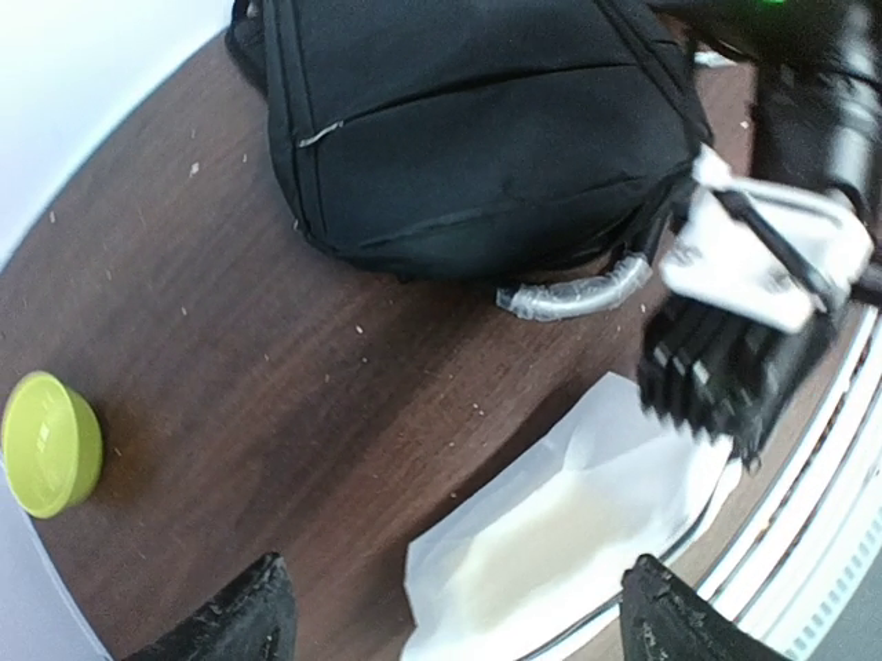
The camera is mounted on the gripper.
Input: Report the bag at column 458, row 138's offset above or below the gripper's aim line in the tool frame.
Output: The up/down offset of the bag at column 458, row 138 from the tool axis, in the gripper's frame, is 9.3 cm up.
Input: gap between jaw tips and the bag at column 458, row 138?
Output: The bag at column 458, row 138 lies roughly 26.3 cm from the fingertips.
